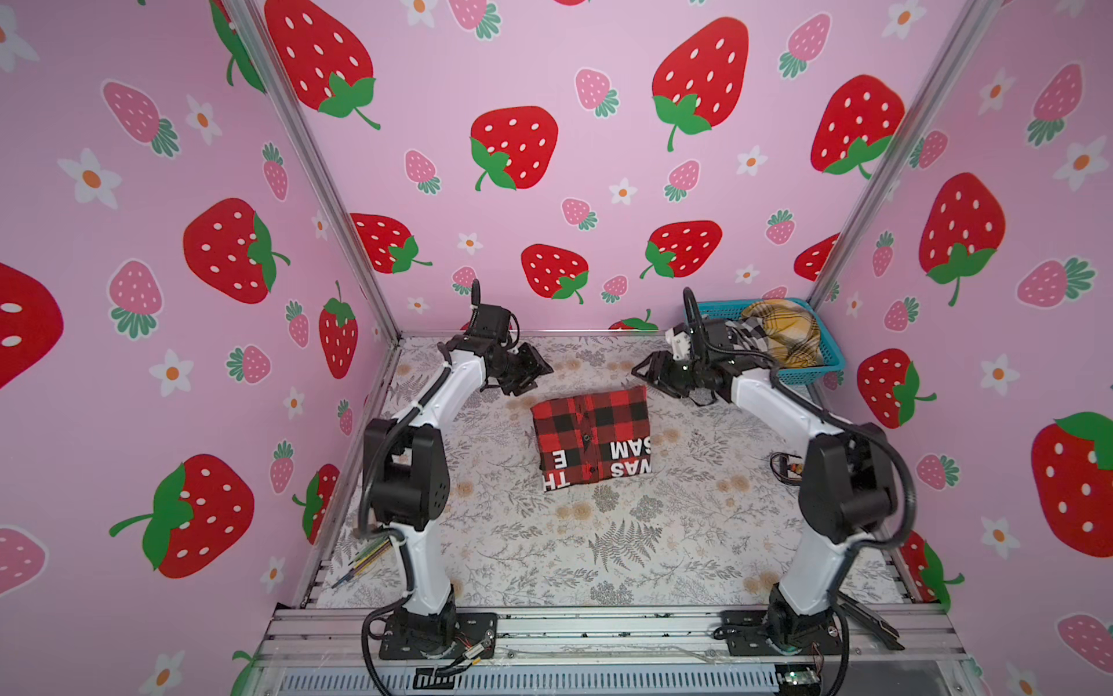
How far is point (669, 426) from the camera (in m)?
1.04
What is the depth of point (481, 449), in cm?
99.9
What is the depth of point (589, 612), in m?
0.78
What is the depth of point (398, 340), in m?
1.25
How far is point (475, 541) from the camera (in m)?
0.86
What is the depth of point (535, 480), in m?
0.95
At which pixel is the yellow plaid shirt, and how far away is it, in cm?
(790, 330), 109.6 cm
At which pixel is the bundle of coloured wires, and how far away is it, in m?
(367, 561), 0.828 m
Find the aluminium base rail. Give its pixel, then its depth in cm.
(322, 638), 76.6 cm
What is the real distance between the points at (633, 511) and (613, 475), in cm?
8.6
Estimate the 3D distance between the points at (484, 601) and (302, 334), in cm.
63.9
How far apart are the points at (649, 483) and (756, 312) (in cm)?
57.1
